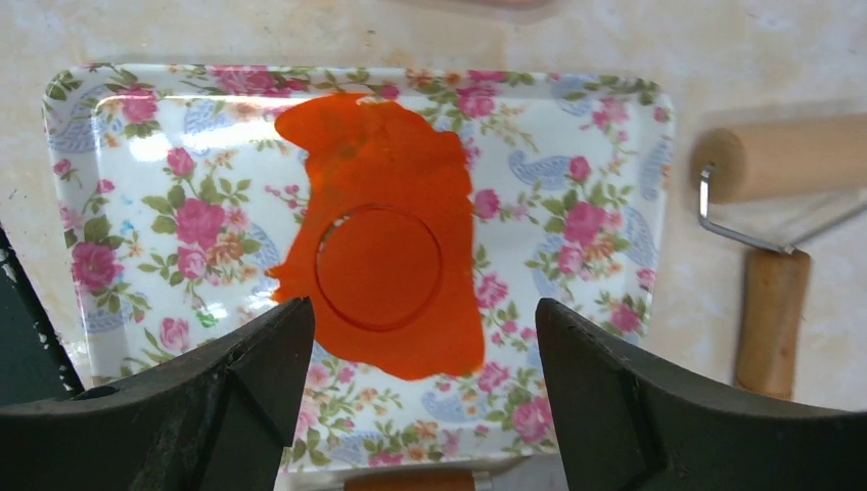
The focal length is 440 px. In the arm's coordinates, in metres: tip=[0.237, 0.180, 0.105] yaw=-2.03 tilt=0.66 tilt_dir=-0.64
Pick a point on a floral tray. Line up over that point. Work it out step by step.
Floral tray: at (179, 171)
Spot straight below the gripper: (401, 251)
Error right in the image ≈ -0.108 m
Error up in the image ≈ 0.041 m
Image right, in the arm's axes = (cos(yaw), sin(yaw)) = (cos(-2.03), sin(-2.03)) = (-0.443, -0.896)
Image up, in the arm's axes = (-sin(yaw), cos(yaw)) = (0.896, -0.443)
Move = error right × image right + error up × image up = -0.108 × (-0.443, -0.896) + 0.041 × (0.896, -0.443) = (0.085, 0.079) m
New position = tip + move = (0.237, 0.180) + (0.085, 0.079) = (0.322, 0.259) m
Length of the move = √(0.085² + 0.079²) = 0.116 m
Already lined up (within 0.02 m)? 0.116 ≥ 0.02, so no
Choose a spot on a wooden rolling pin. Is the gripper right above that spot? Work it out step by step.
Wooden rolling pin: at (792, 158)
Spot straight below the gripper: (401, 251)
Error right in the image ≈ 0.190 m
Error up in the image ≈ 0.051 m
Image right, in the arm's axes = (cos(yaw), sin(yaw)) = (cos(-2.03), sin(-2.03)) = (-0.443, -0.896)
Image up, in the arm's axes = (-sin(yaw), cos(yaw)) = (0.896, -0.443)
Move = error right × image right + error up × image up = 0.190 × (-0.443, -0.896) + 0.051 × (0.896, -0.443) = (-0.038, -0.193) m
New position = tip + move = (0.237, 0.180) + (-0.038, -0.193) = (0.199, -0.013) m
Length of the move = √((-0.038)² + (-0.193)²) = 0.197 m
Lined up (within 0.02 m)? 0.197 ≥ 0.02, so no
